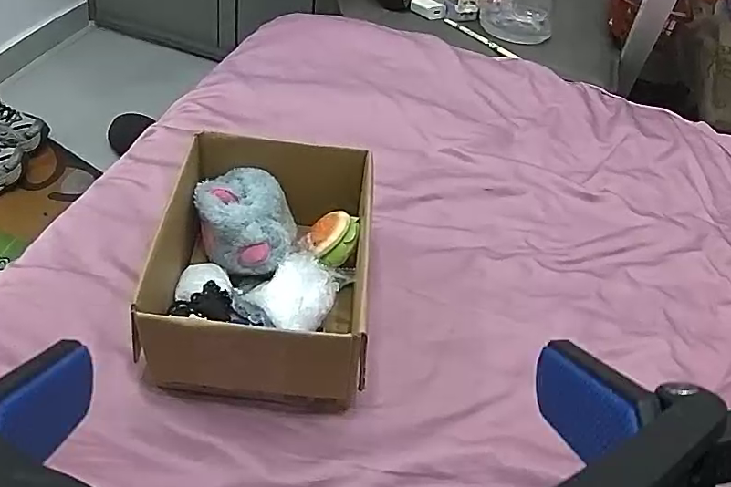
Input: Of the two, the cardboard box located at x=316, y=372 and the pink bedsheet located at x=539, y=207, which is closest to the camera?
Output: The cardboard box
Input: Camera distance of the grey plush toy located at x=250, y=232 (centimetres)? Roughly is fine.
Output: About 54 cm
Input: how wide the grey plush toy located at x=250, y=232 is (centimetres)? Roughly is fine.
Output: About 8 cm
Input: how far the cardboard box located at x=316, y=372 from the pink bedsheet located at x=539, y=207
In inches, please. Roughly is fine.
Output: About 13 in
